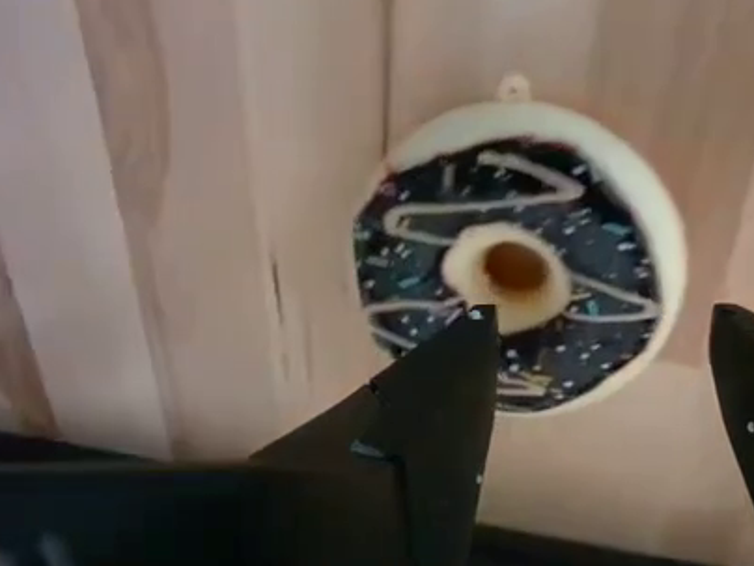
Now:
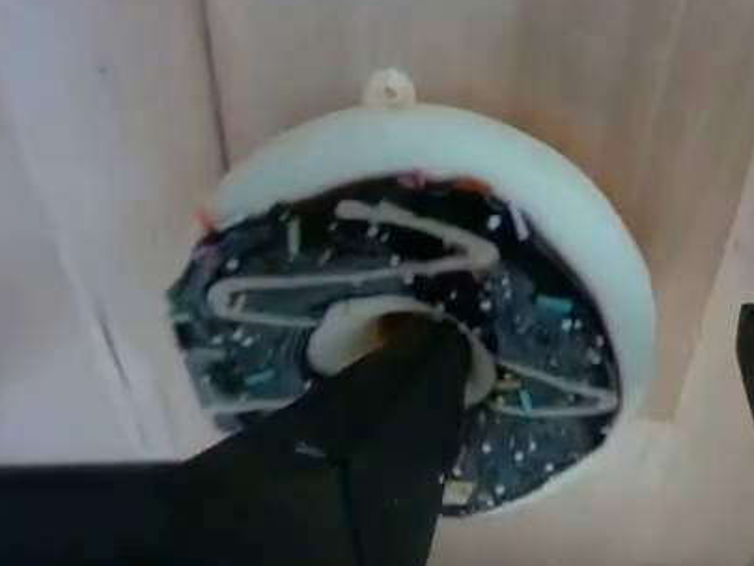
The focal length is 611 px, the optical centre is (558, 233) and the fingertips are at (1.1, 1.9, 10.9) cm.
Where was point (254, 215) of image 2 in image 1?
[423, 162]
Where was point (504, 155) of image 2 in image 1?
[586, 131]
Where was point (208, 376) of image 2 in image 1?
[373, 280]
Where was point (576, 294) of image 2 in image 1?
[633, 227]
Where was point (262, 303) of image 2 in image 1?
[419, 225]
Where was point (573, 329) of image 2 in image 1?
[627, 250]
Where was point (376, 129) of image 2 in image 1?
[504, 112]
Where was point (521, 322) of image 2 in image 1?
[592, 243]
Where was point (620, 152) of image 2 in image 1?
[664, 140]
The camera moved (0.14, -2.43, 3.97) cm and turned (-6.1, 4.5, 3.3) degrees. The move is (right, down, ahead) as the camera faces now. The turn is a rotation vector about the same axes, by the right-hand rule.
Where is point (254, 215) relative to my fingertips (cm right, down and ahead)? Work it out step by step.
Match in image 1: (423, 162)
Lens distortion: small
Without the rotation = (423, 162) rotated by (6.1, -4.5, -3.3) degrees = (363, 102)
Disparity in y = 102 − 215 = -113 px
Pixels from centre = 102 − 233 = -131 px
Depth = (focal length × move down − pixels from centre × move ahead) ÷ disparity = (611 × (-2.43) − (-131) × 3.97) ÷ (-113) = (-1484.73 − (-520.07)) ÷ (-113) = -964.66 ÷ (-113) = 8.5 cm
Right of the camera = (x − centre x) × depth ÷ focal length = (254 − 558) × 8.5 ÷ 611 = -4.2 cm
Down from the camera = (y − centre y) × depth ÷ focal length = (215 − 233) × 8.5 ÷ 611 = -0.3 cm
Offset = (right, down, depth) − fingertips = (-4.2, -0.3, 8.5) − (1.1, 1.9, 10.9) = (-5.3, -2.2, -2.4) cm
If I closed now, would that point be between the fingertips? no
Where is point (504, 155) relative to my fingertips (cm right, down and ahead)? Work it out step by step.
Match in image 1: (586, 131)
Lens distortion: small
Without the rotation = (586, 131) rotated by (6.1, -4.5, -3.3) degrees = (530, 63)
Disparity in y = 63 − 155 = -92 px
Pixels from centre = 63 − 233 = -170 px
Depth = (focal length × move down − pixels from centre × move ahead) ÷ disparity = (611 × (-2.43) − (-170) × 3.97) ÷ (-92) = (-1484.73 − (-674.9)) ÷ (-92) = -809.83 ÷ (-92) = 8.8 cm
Right of the camera = (x − centre x) × depth ÷ focal length = (504 − 558) × 8.8 ÷ 611 = -0.8 cm
Down from the camera = (y − centre y) × depth ÷ focal length = (155 − 233) × 8.8 ÷ 611 = -1.1 cm
Offset = (right, down, depth) − fingertips = (-0.8, -1.1, 8.8) − (1.1, 1.9, 10.9) = (-1.9, -3.0, -2.1) cm
If I closed now, would that point be between the fingertips? no
